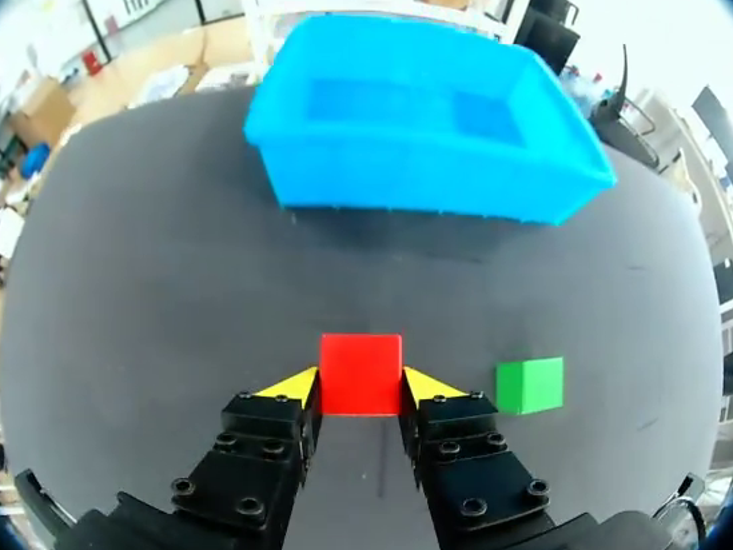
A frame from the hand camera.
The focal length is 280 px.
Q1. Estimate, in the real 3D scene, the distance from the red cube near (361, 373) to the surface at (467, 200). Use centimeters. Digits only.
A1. 12.6

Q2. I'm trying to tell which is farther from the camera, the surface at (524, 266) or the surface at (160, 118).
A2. surface at (160, 118)

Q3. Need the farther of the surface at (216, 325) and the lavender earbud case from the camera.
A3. lavender earbud case not visible

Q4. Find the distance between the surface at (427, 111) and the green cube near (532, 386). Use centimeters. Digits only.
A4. 23.0

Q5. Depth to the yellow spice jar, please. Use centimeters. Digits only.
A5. no yellow spice jar in this image

